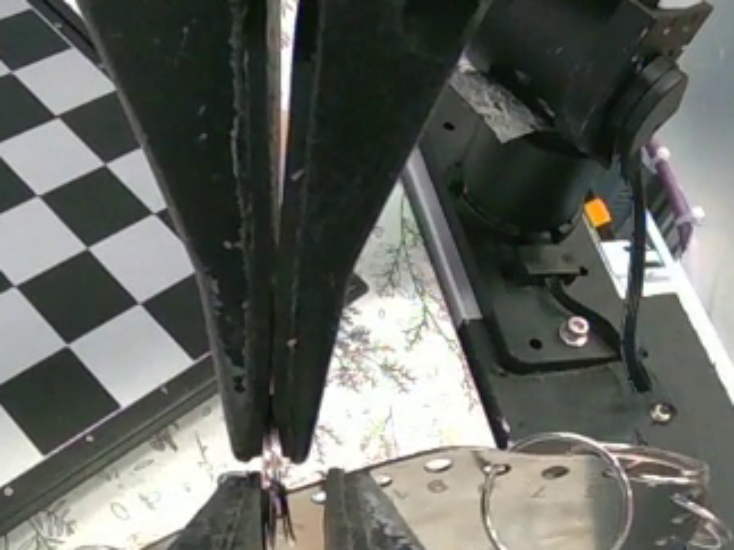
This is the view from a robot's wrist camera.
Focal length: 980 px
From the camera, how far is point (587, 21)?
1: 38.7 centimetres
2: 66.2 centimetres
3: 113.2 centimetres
1
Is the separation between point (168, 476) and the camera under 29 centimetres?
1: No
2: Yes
1
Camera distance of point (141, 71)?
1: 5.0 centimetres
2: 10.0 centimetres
2
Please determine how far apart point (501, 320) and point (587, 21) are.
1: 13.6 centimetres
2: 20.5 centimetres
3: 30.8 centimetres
1
